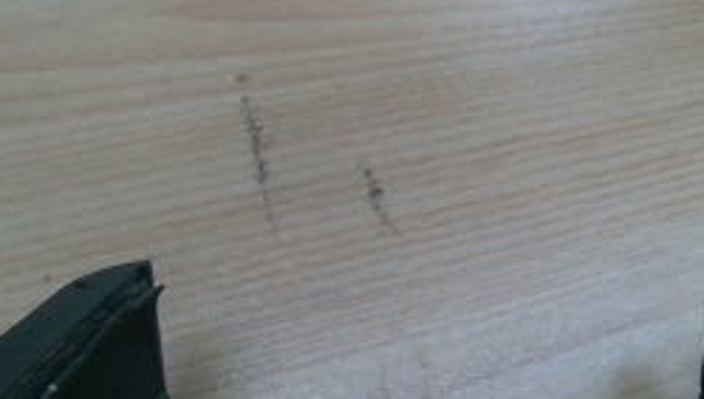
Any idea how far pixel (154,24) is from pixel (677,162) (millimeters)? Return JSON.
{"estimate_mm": 121}
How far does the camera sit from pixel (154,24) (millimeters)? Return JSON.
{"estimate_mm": 148}
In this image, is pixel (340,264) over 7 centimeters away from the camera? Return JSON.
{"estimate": true}
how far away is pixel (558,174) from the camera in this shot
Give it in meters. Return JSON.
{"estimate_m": 0.126}
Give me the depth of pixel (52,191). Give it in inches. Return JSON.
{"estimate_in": 4.9}
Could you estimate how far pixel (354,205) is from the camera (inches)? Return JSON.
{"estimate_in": 4.8}
